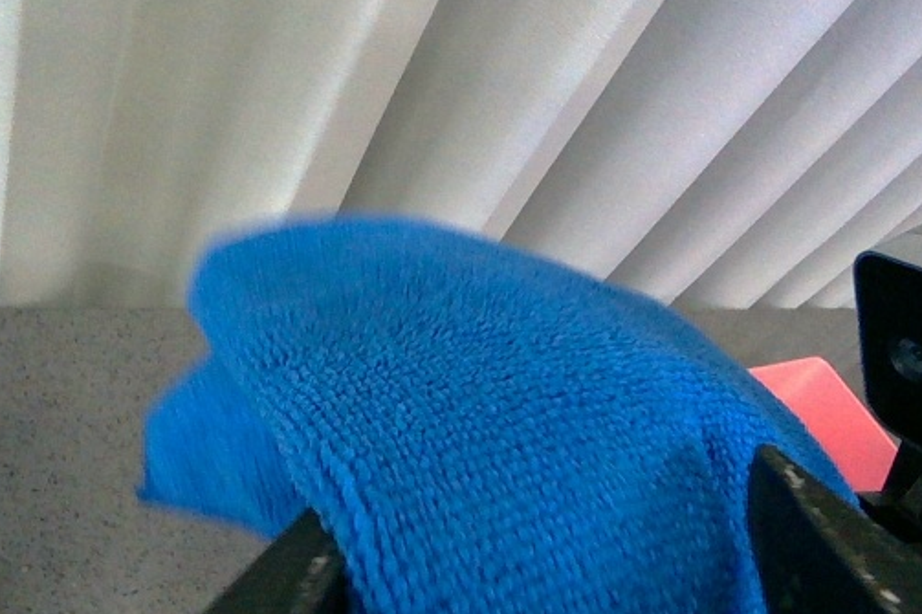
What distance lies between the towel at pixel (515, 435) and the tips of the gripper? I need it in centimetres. Distance is 1.4 centimetres.
